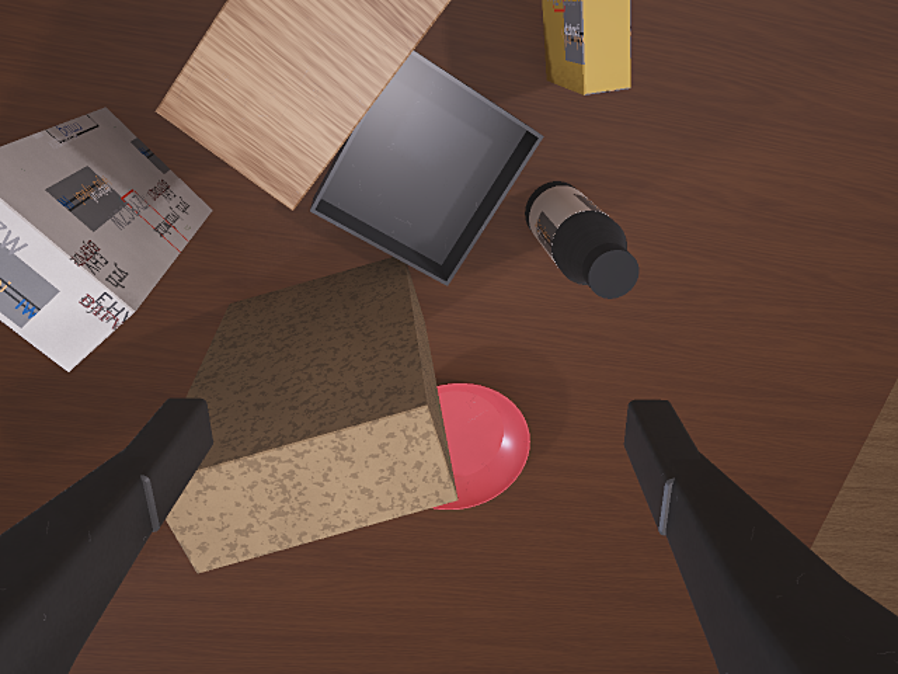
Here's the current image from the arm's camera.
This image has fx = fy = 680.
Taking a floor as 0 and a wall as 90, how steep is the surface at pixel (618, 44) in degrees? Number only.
0
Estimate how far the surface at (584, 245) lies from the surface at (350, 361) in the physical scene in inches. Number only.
6.1
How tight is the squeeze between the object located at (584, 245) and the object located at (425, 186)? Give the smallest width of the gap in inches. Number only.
1.1
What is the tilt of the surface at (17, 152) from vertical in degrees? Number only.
0
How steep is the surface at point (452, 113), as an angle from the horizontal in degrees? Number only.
0
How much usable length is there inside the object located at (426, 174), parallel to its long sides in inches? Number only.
4.6
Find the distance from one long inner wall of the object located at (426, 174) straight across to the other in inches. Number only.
4.1
